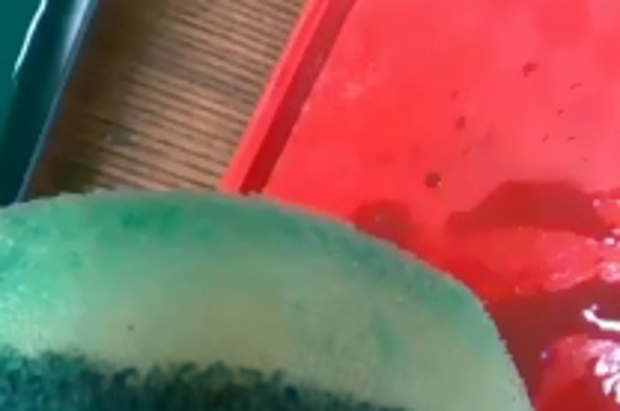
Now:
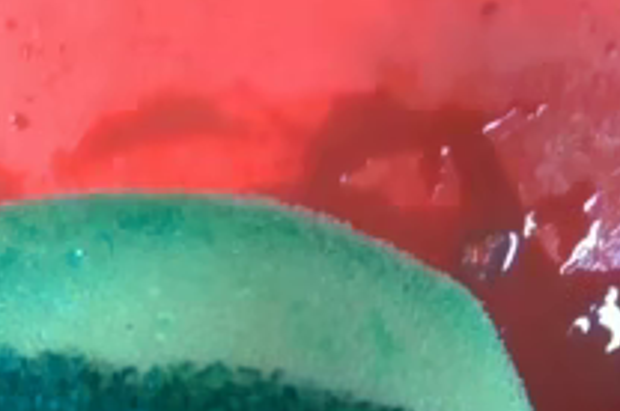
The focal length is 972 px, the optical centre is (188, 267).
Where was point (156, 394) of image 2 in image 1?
moved
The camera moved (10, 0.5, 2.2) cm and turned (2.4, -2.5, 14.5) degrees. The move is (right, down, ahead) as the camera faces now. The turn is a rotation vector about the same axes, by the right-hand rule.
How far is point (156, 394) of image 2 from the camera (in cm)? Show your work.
Same point in image 1: it moved, so can't triangulate
Estimated depth ≈ 7.3 cm
